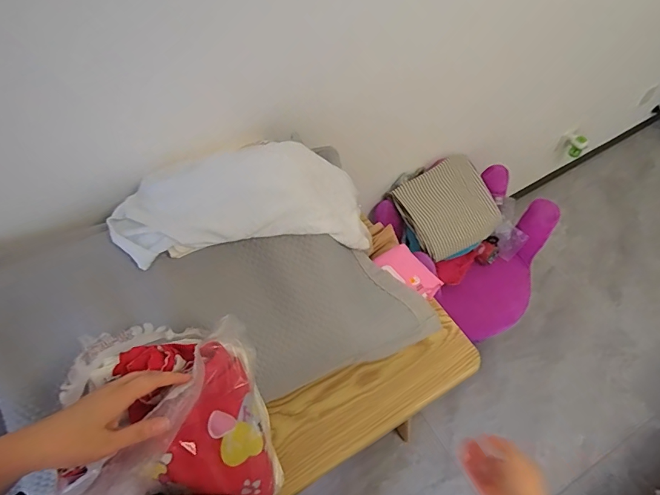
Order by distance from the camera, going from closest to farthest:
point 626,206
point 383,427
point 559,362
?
point 383,427 < point 559,362 < point 626,206

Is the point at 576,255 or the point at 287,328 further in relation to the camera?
the point at 576,255

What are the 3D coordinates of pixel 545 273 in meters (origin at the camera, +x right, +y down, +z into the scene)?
(0.823, 0.098, 1.618)

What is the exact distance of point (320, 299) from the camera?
2.283 ft

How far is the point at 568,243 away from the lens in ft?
5.53

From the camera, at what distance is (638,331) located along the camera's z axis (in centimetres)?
147.1

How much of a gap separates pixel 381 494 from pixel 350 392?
0.72 m

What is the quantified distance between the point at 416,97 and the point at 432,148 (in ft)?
0.63

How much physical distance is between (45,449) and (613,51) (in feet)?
5.88

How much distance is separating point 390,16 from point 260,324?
625 millimetres

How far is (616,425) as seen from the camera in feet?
4.40

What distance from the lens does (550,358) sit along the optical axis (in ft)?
4.85

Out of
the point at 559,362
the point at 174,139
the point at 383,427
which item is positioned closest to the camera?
the point at 174,139

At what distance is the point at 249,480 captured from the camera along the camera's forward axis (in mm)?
581

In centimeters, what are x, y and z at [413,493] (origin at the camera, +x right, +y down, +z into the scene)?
(25.2, 74.0, 127.2)

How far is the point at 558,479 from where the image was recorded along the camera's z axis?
4.112 feet

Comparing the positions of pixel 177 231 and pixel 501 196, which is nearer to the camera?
pixel 177 231

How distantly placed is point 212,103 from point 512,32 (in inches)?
32.58

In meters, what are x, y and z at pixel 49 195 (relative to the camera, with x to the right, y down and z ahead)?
(-0.423, -0.079, 0.638)

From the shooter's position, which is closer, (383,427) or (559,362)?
(383,427)

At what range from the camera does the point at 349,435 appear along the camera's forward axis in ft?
2.39

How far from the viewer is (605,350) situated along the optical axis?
4.782 ft

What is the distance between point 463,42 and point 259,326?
81.8 cm
